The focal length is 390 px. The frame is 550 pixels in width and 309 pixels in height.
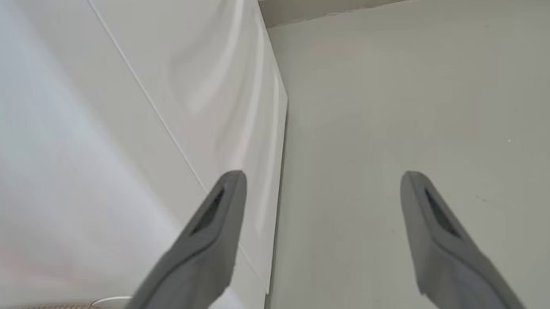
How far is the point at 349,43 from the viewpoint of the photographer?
84.1 cm

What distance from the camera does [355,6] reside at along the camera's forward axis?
923 millimetres

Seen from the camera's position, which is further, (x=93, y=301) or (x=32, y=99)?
(x=93, y=301)

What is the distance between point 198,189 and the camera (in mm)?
338

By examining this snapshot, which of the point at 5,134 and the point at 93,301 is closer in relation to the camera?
the point at 5,134

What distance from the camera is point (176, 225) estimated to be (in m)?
0.30

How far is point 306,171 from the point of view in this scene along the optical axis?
0.62m

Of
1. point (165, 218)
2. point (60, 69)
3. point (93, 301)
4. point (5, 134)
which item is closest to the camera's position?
point (60, 69)

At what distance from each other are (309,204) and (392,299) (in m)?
0.18

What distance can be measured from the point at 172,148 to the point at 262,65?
0.32m

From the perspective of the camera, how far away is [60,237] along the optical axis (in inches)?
12.51

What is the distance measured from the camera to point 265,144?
1.794ft

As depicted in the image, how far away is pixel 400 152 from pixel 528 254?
0.22 meters

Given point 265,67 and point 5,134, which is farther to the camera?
point 265,67

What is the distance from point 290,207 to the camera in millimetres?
582

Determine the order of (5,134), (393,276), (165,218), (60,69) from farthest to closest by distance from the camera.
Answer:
(393,276) → (165,218) → (5,134) → (60,69)

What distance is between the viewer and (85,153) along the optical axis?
24.5cm

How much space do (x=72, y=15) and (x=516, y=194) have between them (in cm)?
52.2

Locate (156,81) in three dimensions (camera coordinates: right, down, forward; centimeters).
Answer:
(-8.6, -5.4, 29.1)

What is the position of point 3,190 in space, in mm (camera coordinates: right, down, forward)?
(-182, 23, 278)

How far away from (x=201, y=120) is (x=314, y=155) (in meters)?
0.32

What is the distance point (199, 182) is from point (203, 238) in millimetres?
264

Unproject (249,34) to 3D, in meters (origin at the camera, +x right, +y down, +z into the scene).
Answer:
(-0.035, -0.169, 0.540)
